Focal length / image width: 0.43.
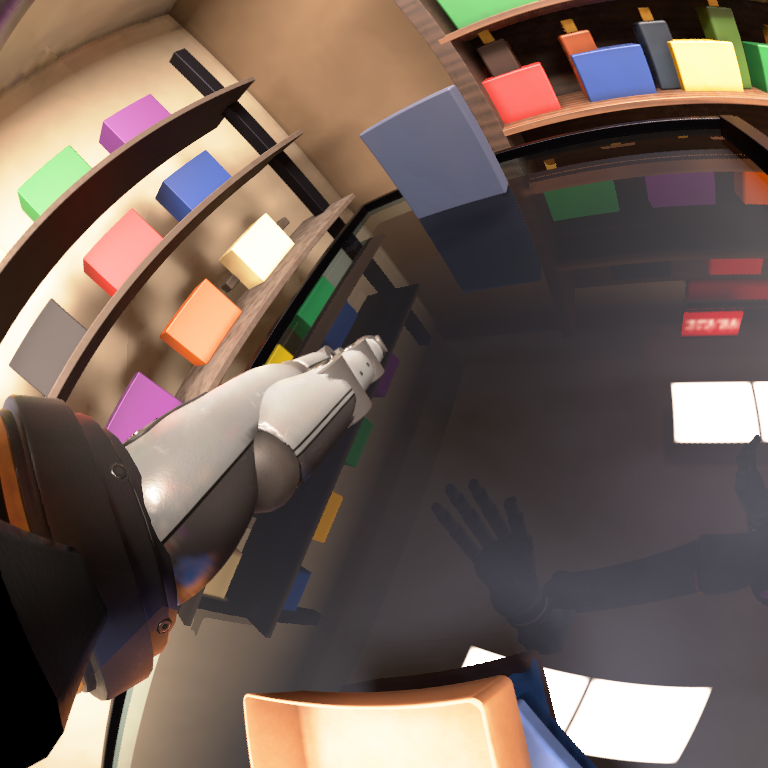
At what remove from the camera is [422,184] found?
54.6 cm

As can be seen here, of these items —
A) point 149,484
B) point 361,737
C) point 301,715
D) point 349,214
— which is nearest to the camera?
point 149,484

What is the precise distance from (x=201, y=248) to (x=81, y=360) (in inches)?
49.37

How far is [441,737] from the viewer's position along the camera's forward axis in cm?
11.8

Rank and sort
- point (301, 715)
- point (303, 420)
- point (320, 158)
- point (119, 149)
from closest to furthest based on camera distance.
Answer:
point (303, 420)
point (301, 715)
point (119, 149)
point (320, 158)

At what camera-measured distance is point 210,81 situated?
0.975m

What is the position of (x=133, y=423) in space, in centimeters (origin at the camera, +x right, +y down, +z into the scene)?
(-89.9, 14.2, 93.3)

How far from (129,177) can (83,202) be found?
0.311 metres

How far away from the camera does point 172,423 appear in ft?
0.221

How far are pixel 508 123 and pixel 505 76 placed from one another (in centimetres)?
21.7

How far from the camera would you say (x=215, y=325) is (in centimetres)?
119.2

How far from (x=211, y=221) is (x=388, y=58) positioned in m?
1.586

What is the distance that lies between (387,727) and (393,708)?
77mm

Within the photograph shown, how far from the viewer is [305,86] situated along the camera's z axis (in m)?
1.665

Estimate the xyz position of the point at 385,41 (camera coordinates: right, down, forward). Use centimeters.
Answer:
(0.9, -215.5, 125.3)

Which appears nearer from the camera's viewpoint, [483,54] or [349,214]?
[483,54]

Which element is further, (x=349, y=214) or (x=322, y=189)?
(x=349, y=214)

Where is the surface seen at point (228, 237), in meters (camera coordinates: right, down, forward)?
(-1.014, -0.956, 1.828)

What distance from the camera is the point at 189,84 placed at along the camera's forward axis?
1370 mm

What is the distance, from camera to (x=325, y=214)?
5.017ft

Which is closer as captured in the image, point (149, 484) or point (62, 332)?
point (149, 484)

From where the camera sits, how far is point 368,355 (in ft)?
0.490

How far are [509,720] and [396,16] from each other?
258.6 centimetres
